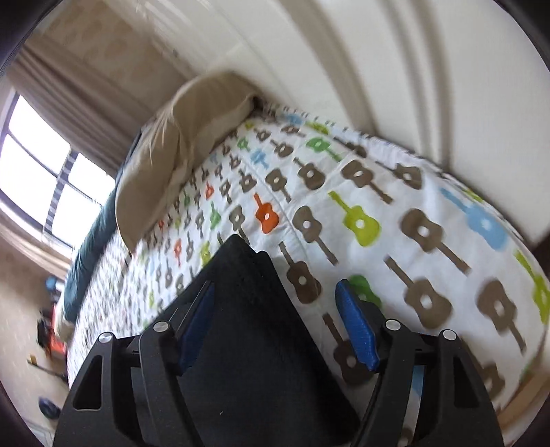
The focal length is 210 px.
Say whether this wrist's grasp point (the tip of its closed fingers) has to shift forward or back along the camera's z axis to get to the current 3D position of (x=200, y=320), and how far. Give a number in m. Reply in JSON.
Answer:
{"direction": "back", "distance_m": 0.041}

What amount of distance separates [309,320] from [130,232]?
15.95 inches

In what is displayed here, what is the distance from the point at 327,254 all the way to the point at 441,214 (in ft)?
0.250

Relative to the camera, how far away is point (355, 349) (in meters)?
0.079

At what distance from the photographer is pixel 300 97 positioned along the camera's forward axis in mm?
191

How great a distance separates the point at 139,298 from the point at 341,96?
1.229ft

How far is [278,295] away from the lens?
0.135 m

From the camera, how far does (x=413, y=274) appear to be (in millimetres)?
91

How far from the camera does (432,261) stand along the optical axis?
8.7 centimetres

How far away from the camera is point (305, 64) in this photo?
12.9 cm

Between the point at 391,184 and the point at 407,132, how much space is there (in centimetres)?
3.8

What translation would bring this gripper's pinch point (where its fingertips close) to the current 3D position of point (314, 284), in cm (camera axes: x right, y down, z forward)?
(2.1, -0.3, -0.3)

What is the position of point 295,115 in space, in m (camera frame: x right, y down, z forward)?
(0.021, -0.139, 0.228)

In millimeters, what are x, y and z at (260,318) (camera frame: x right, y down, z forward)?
(-12, 58, 131)

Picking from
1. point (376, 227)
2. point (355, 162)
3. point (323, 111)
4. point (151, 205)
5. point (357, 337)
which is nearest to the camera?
point (357, 337)

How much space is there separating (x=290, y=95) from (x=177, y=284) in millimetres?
251

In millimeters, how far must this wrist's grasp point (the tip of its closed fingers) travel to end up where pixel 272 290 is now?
11

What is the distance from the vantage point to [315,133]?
18.8 centimetres

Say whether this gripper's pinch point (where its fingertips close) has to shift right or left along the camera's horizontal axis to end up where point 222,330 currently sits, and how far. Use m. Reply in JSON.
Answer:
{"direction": "left", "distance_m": 0.042}

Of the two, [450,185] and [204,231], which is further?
[204,231]

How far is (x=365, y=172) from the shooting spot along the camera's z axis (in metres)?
0.139

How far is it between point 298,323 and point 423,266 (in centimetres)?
8.0

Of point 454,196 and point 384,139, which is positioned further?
point 384,139

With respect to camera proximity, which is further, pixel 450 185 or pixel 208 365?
pixel 208 365

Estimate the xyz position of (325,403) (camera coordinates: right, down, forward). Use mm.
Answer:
(26, 94, 84)

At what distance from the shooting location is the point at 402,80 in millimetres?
73

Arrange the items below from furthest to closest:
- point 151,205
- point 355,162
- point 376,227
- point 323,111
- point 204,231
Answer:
point 151,205 → point 204,231 → point 323,111 → point 355,162 → point 376,227
